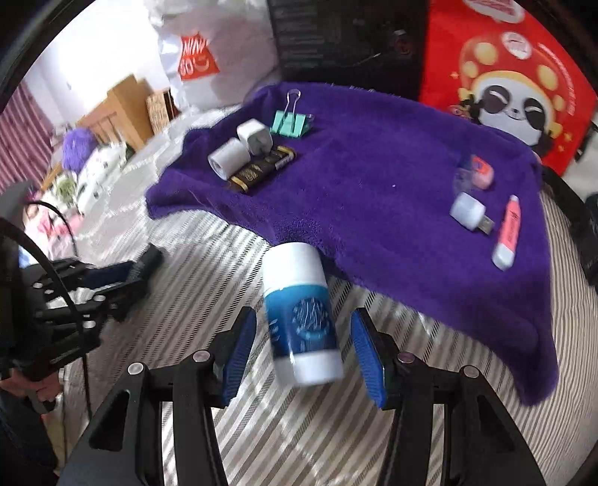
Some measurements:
Q: What's the additional depth of pixel (443, 145) compared with pixel (271, 242)?
(A) 0.6 inches (B) 1.4 inches (C) 0.9 inches
A: (B) 1.4 inches
Q: Please report the distance between the lens and pixel (385, 116).
(A) 13.9 inches (B) 8.5 inches (C) 5.2 inches (D) 22.8 inches
A: (B) 8.5 inches
Q: the depth at pixel (190, 317)?
(A) 5.9 inches (B) 2.0 inches (C) 4.1 inches (D) 2.9 inches
A: (A) 5.9 inches
